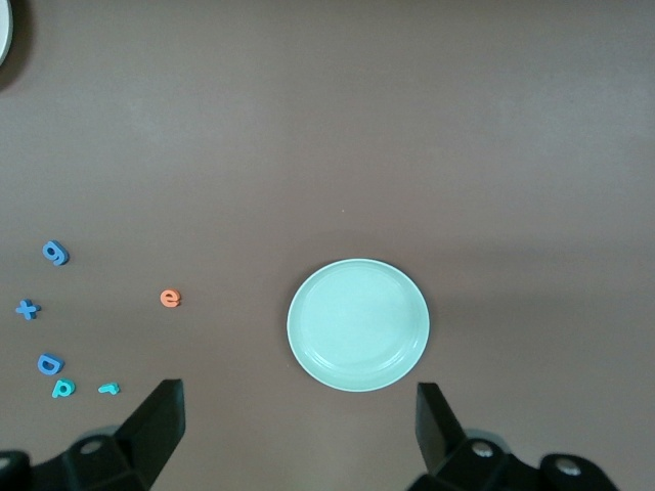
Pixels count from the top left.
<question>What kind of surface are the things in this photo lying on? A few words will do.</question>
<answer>A plain, smooth greyish-brown surface</answer>
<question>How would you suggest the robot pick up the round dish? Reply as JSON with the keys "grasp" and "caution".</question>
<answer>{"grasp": "pinch the rim at one edge, with one finger inside and one outside", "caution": "grip gently and keep it level so it doesn't tip or slip"}</answer>
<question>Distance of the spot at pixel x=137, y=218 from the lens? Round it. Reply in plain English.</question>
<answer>Looks like 0.55 metres.</answer>
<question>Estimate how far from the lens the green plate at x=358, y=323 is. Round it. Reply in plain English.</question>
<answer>The camera is 0.57 metres from the green plate at x=358, y=323.</answer>
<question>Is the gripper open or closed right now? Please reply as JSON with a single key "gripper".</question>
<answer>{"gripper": "open"}</answer>
